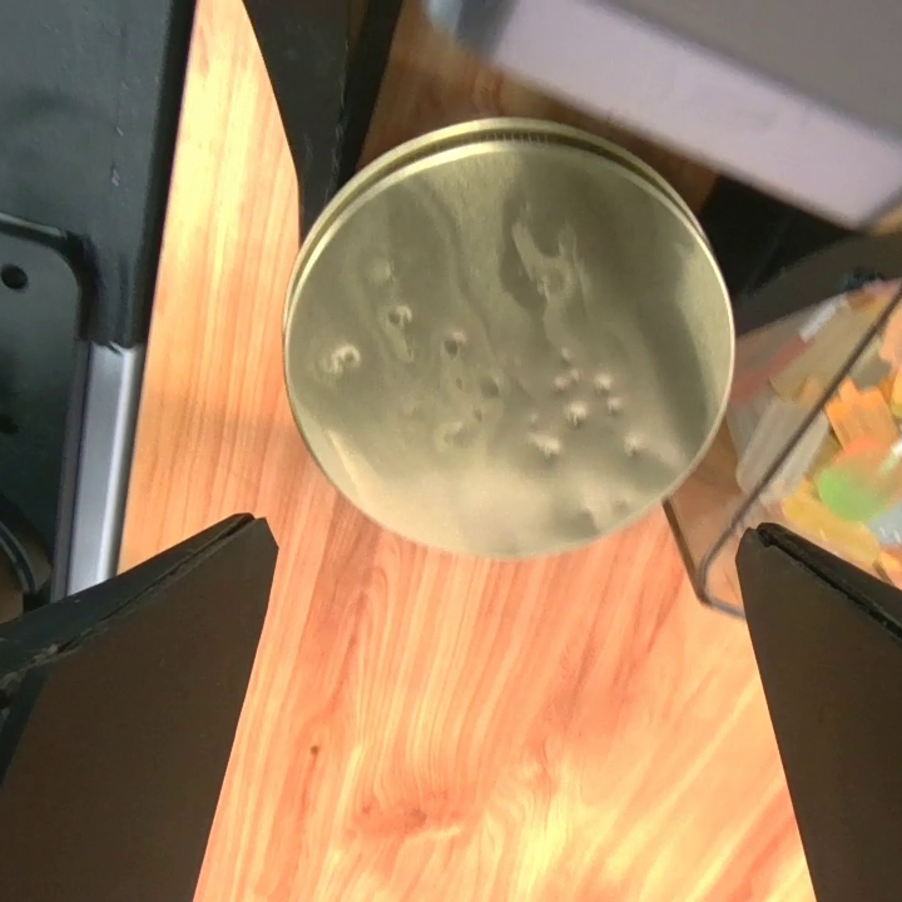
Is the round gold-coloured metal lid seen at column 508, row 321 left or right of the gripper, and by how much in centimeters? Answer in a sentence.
Taken left-right from the claw, the round gold-coloured metal lid seen at column 508, row 321 is located 0.1 cm right.
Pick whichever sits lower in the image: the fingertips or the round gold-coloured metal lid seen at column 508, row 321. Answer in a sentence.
In the image, the fingertips appear lower than the round gold-coloured metal lid seen at column 508, row 321.
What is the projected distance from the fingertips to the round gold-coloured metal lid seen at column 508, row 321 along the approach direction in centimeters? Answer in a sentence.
Measured along the approach axis, the fingertips are short of the round gold-coloured metal lid seen at column 508, row 321 by 2.6 cm.
